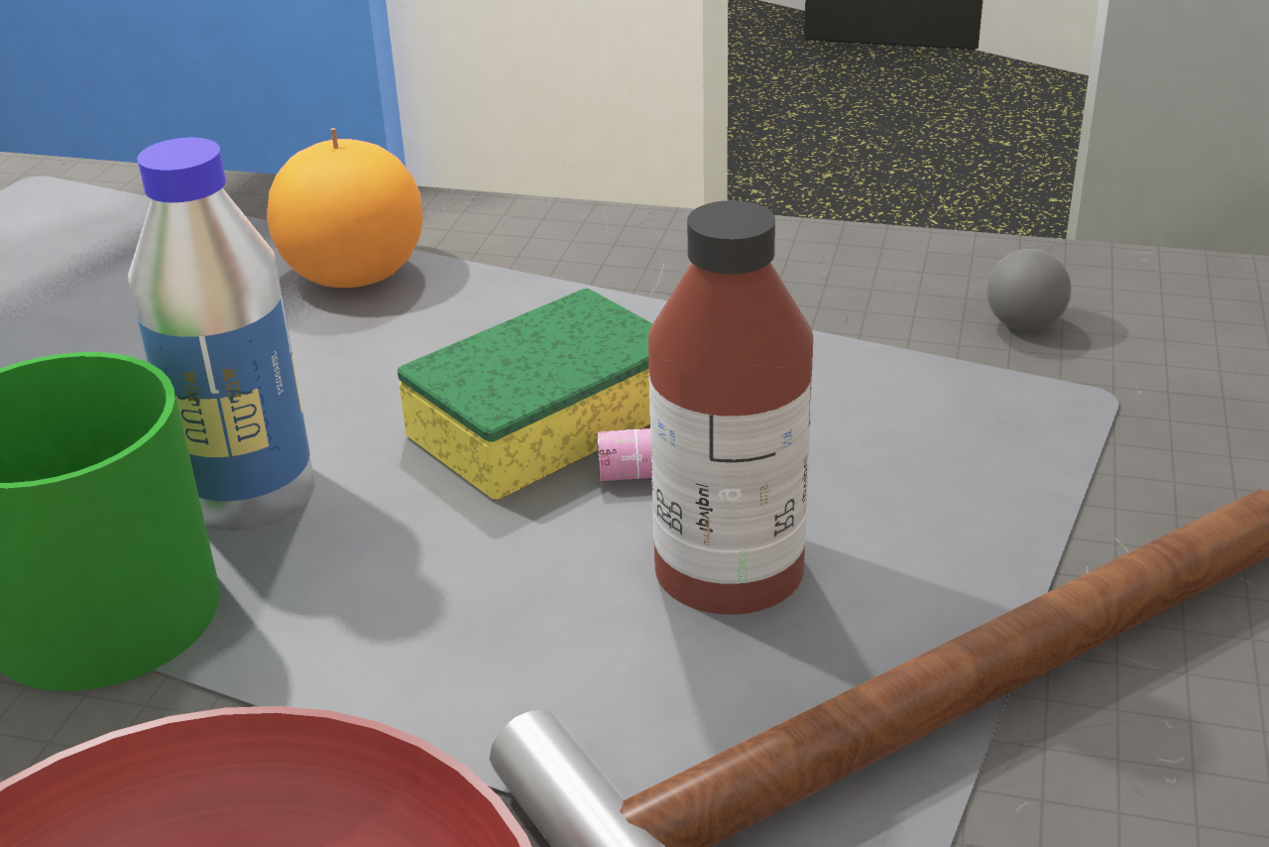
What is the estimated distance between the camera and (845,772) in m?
0.495

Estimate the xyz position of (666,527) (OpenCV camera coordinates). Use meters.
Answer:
(0.012, 0.039, 0.572)

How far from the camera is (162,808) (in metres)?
0.470

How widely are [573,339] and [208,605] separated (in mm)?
199

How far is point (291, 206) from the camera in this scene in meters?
0.763

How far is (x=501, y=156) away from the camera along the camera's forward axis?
2.244 m

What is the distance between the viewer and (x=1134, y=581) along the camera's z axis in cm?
55.1

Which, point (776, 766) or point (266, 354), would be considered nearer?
point (776, 766)

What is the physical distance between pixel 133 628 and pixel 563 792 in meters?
0.180

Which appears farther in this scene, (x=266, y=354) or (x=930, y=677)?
(x=266, y=354)

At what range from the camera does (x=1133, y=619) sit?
54.9 cm

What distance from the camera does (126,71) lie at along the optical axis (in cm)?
225.7

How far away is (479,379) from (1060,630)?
264 mm

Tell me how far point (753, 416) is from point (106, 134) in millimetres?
2031

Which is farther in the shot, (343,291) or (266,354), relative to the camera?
(343,291)

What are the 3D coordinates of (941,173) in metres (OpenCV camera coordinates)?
(0.524, -0.428, 2.618)

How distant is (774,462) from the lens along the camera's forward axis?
54.5 centimetres
